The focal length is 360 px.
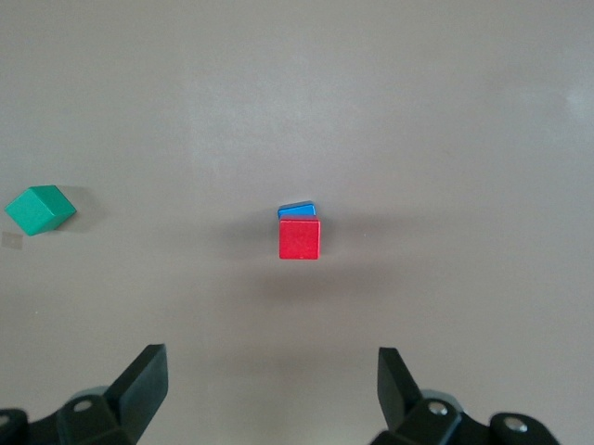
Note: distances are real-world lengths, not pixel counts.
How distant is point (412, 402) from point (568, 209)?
568 mm

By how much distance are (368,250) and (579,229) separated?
0.326 meters

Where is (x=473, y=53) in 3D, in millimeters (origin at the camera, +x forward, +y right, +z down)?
(498, 244, -239)

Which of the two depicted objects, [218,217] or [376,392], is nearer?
[218,217]

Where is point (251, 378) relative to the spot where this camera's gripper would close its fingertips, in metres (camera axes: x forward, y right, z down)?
(0.411, -0.067, 0.189)

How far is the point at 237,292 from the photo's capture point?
1.806 feet

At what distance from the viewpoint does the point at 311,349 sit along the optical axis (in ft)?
1.864

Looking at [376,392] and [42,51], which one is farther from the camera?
[376,392]

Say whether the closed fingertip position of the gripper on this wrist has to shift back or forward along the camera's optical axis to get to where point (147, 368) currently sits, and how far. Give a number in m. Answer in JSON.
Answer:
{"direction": "back", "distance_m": 0.034}

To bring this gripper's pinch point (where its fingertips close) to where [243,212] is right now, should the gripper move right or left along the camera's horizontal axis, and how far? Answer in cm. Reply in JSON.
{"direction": "left", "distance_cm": 7.2}

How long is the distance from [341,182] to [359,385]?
330 millimetres

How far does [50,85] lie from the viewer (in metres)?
0.495

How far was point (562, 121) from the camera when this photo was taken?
1.691ft

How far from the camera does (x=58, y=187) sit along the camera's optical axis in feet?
1.703

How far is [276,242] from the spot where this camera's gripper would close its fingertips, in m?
0.377

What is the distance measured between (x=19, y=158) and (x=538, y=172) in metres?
0.757

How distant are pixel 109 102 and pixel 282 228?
0.311 m

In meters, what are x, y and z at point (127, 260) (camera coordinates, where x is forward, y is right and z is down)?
(0.539, -0.259, 0.056)

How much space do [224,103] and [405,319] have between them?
42.4 centimetres

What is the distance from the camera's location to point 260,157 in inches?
20.35

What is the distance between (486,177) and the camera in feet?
1.730

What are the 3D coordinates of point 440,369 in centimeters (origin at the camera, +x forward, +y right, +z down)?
(57.8, 22.8, 23.6)

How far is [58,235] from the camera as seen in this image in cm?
53.1

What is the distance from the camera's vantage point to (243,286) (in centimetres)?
54.9

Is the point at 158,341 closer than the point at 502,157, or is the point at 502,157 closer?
the point at 502,157
